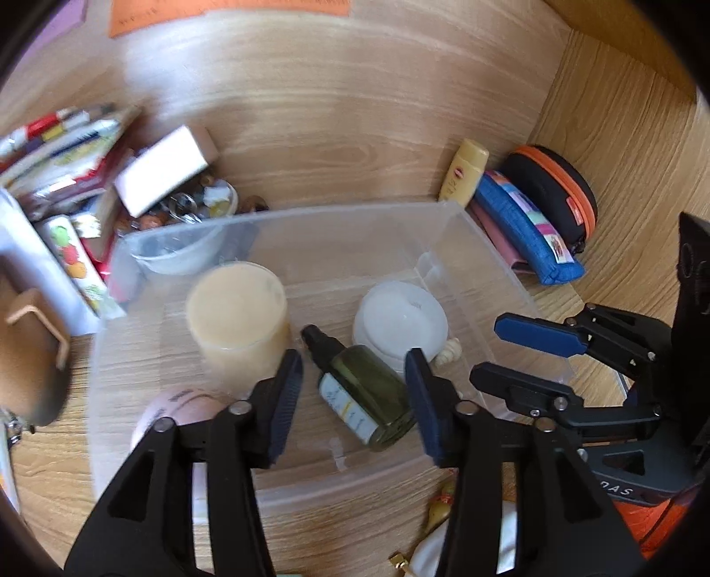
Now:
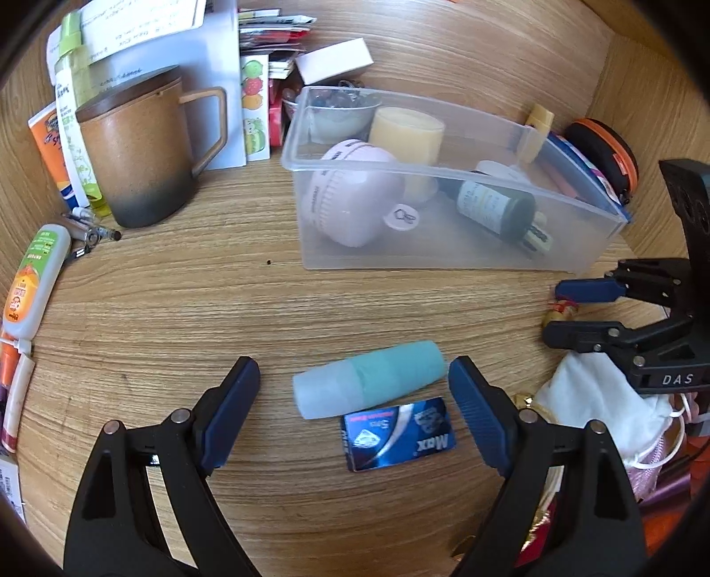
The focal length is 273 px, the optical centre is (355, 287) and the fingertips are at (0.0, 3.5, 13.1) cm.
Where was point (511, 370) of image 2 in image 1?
[385, 566]
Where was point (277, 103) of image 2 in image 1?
[110, 253]
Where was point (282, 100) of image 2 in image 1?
[116, 243]
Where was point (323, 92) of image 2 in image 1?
[144, 241]
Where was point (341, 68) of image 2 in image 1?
[167, 184]
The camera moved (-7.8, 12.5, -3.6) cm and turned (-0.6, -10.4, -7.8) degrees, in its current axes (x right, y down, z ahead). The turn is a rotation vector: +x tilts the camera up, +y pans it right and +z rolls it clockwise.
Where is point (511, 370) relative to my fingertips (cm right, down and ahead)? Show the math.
Match in image 1: (385, 566)
Lens distortion: too large to triangulate
Depth by eye ≈ 13.6 cm
Right of the camera ≈ 9.2 cm
Down from the camera ≈ 4.9 cm
Offset = (right, down, depth) - fingertips = (9.2, 4.9, 13.6) - (0.0, 3.5, 13.1) = (9.2, 1.4, 0.5) cm
Is that point where the fingertips would close? no
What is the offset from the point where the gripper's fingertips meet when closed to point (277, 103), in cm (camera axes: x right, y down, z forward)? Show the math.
Match in image 1: (110, 253)
Lens distortion: too large to triangulate
Depth by eye ≈ 20.6 cm
Right of the camera ≈ -7.2 cm
Down from the camera ≈ -17.2 cm
Offset = (right, down, depth) - fingertips = (-7.2, -17.2, 20.6) - (0.0, 3.5, 13.1) = (-7.2, -20.7, 7.5) cm
Is that point where the fingertips would close? no
